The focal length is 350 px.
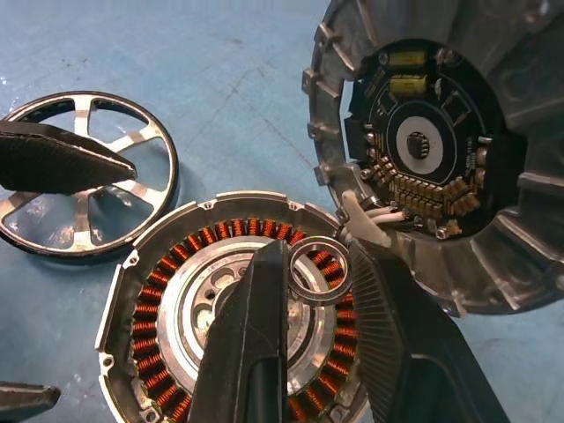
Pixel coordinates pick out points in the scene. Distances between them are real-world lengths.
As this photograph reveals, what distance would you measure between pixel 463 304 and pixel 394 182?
39 mm

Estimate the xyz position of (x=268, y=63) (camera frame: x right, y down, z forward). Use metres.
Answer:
(-0.008, -0.105, 0.244)

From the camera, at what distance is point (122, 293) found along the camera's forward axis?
4.79 inches

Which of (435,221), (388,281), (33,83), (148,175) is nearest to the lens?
(388,281)

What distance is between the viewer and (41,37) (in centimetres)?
26.0

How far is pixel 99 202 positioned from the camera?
176 millimetres

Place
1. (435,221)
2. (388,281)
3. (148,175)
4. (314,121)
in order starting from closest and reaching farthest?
(388,281) → (435,221) → (314,121) → (148,175)

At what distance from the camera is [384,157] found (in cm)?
10.5

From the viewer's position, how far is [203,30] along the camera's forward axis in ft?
0.869

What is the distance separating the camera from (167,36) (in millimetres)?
260

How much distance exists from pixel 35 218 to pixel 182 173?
0.250 feet

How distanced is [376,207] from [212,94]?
15.4 centimetres

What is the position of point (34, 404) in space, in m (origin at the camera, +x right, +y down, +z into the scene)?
(-0.061, 0.048, 0.085)

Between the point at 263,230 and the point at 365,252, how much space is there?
6.1cm

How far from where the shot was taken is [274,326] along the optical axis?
6.6 cm

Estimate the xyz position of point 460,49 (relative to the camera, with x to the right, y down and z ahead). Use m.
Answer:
(0.036, -0.032, 0.068)

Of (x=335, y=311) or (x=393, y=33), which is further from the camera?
(x=335, y=311)

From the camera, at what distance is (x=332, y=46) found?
97 mm

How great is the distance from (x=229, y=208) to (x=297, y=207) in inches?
1.10

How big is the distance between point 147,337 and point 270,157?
115 millimetres

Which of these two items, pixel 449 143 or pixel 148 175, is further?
pixel 148 175

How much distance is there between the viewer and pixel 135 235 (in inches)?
6.11

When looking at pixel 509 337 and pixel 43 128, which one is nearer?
pixel 43 128
